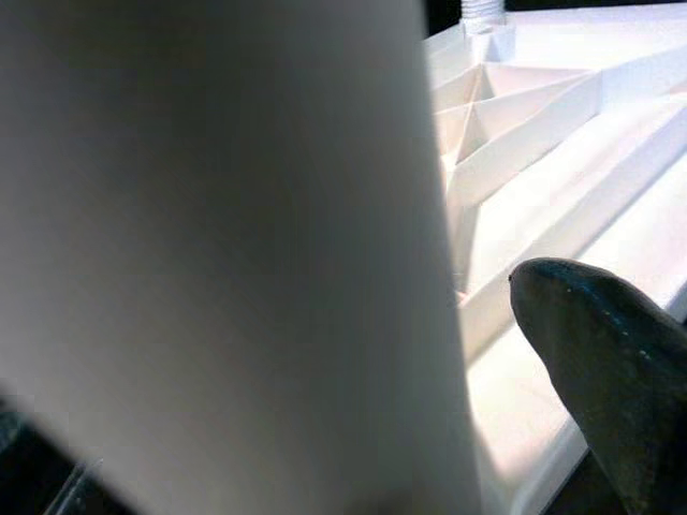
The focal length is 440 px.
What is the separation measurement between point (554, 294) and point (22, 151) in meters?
0.13

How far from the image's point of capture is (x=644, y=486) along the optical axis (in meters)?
0.06

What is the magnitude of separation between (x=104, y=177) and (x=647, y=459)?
0.13 metres

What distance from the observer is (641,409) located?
63 mm

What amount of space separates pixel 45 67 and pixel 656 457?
11.3 centimetres

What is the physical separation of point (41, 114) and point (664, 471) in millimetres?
141

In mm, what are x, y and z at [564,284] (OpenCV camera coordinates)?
(40, 6, 80)

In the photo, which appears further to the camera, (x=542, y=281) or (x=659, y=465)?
(x=542, y=281)

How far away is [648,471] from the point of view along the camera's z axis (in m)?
0.06

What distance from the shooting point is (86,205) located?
4.50 inches

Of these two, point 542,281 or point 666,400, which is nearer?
point 666,400

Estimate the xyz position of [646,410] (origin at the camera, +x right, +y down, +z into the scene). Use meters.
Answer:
(0.043, 0.023, 0.062)

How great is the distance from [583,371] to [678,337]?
0.02m

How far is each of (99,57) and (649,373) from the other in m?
0.09

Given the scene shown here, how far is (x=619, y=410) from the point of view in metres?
0.07

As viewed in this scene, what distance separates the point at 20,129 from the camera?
108mm

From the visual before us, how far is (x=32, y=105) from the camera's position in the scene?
4.10 inches

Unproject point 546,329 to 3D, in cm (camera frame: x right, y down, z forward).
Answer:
(4.0, 1.5, 8.5)

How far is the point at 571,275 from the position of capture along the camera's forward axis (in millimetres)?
80

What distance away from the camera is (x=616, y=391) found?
0.07m
